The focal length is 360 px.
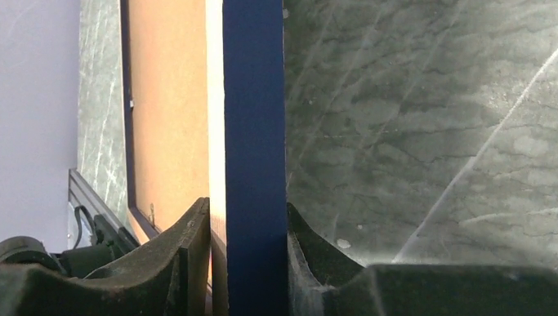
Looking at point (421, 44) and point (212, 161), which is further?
point (421, 44)

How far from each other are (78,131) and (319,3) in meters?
0.56

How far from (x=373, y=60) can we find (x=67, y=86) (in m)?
0.61

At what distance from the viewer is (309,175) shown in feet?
0.69

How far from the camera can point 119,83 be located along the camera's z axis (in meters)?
0.45

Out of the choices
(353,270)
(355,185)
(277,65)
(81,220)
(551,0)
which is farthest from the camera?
(81,220)

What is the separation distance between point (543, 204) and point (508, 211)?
11 mm

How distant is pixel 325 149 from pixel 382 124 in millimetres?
38

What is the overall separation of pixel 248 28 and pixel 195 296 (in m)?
0.08

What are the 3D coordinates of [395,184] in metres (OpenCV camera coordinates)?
(0.055, 0.013, 0.170)

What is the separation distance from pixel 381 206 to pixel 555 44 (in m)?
0.09

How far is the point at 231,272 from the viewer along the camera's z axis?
9.8 cm

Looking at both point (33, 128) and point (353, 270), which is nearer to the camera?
point (353, 270)

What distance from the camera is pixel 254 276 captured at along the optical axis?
0.328 ft

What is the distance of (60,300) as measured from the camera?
36 millimetres

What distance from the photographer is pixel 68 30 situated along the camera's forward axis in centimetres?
59.0

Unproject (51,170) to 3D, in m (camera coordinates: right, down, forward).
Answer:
(-0.424, 0.023, 0.636)

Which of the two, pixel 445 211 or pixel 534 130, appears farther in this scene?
pixel 445 211

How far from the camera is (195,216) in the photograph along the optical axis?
117mm

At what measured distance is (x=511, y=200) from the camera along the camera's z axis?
0.14 m

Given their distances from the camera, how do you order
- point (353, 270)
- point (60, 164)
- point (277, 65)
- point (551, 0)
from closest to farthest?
point (353, 270) → point (277, 65) → point (551, 0) → point (60, 164)

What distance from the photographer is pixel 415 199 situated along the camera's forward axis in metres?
0.16

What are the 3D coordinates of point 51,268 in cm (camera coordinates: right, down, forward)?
(-25.2, 12.2, 37.7)
